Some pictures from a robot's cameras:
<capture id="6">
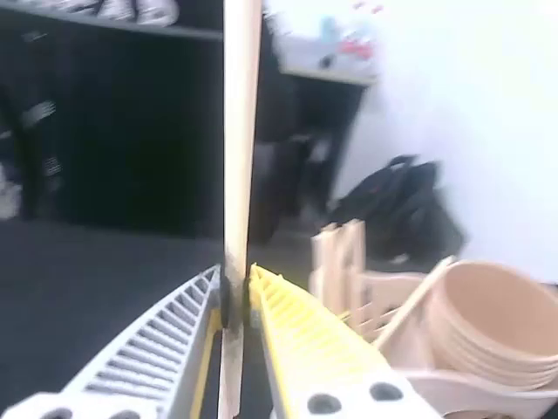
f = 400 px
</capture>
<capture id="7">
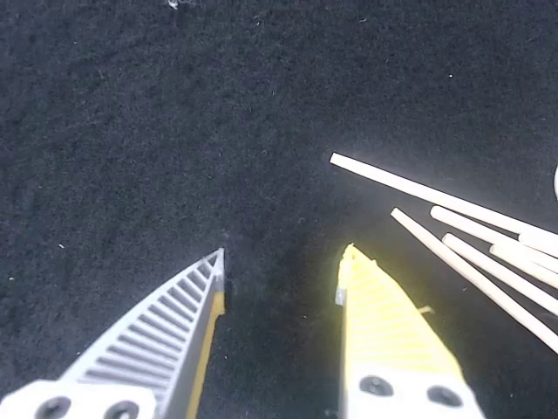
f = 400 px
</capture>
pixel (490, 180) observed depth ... 17.6 centimetres
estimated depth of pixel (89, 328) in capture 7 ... 15.5 centimetres
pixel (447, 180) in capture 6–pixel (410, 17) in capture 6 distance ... 55.9 centimetres
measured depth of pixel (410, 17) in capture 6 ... 131.1 centimetres
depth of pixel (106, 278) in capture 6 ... 43.6 centimetres
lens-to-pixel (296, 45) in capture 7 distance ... 18.3 centimetres
